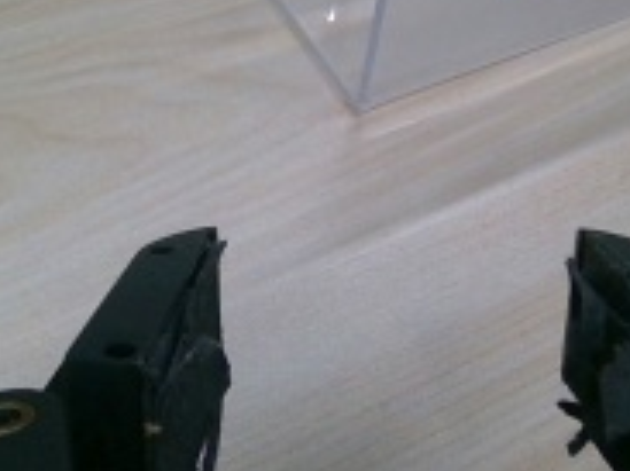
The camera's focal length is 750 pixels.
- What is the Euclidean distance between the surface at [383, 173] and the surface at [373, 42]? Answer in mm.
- Around 31 millimetres, point to point.
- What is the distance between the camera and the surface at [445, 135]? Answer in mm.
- Estimated at 189 millimetres.
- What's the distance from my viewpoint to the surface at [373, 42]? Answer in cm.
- It's about 17.0 centimetres away.
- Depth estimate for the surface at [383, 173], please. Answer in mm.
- Approximately 181 millimetres.
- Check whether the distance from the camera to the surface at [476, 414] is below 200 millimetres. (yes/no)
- yes
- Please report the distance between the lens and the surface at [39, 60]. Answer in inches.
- The camera is 7.5 inches from the surface at [39, 60].
